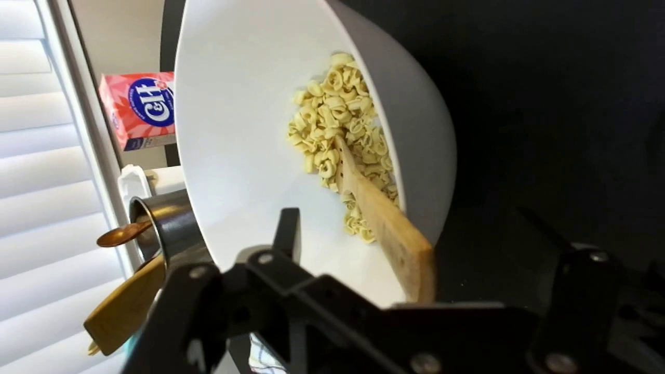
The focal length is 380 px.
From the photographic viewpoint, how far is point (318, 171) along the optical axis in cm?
43.1

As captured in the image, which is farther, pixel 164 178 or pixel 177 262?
pixel 164 178

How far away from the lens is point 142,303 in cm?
50.1

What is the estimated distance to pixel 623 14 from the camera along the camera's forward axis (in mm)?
237

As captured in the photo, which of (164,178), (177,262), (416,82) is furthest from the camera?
(164,178)

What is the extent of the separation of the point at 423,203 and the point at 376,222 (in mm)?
27

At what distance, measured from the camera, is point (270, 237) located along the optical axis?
40.4 centimetres

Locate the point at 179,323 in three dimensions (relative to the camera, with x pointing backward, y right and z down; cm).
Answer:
(-8.8, -3.6, 3.2)

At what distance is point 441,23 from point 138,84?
40.2 cm

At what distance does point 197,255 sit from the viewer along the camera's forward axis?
1.876 feet

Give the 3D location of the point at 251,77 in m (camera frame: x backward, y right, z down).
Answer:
(-0.368, -0.081, -0.106)

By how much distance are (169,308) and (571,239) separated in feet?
0.947

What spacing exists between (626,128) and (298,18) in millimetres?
256

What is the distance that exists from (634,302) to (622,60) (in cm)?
19.4

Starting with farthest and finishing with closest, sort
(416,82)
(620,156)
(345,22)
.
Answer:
(620,156)
(416,82)
(345,22)

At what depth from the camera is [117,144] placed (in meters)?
0.905

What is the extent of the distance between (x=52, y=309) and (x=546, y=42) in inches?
38.25

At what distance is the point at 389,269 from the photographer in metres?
0.343

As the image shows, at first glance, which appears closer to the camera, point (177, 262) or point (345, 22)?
point (345, 22)

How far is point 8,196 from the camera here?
0.769 meters

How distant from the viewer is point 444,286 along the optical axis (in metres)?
0.381

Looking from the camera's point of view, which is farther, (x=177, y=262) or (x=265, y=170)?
(x=177, y=262)

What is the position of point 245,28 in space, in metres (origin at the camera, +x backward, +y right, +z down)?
(-0.326, -0.076, -0.135)
